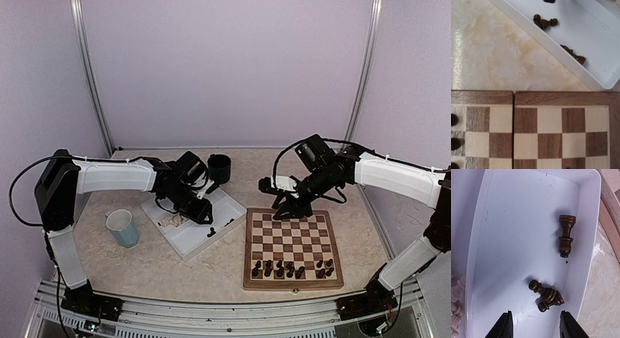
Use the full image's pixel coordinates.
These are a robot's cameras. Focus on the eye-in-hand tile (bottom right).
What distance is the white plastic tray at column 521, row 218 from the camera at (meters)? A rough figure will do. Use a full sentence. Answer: The distance from the camera to the white plastic tray at column 521, row 218 is 0.14 m.
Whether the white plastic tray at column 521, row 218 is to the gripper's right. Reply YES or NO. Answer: NO
